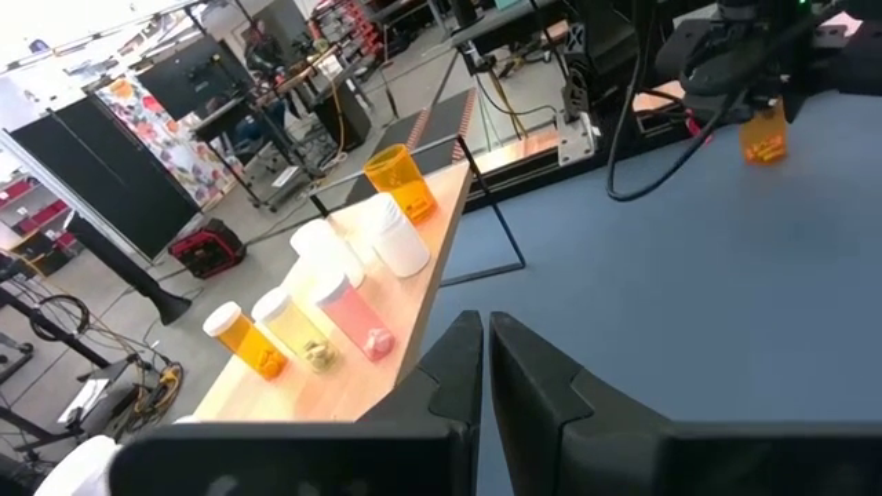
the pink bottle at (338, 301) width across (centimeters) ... 2.3
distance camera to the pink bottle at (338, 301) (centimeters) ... 26.5
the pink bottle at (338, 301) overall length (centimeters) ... 6.6
